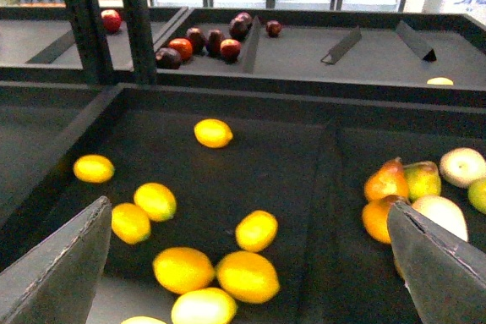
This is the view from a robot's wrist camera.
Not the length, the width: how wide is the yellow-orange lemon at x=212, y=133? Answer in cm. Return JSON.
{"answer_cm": 9.1}
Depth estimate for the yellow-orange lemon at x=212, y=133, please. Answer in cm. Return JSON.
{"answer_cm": 79.1}
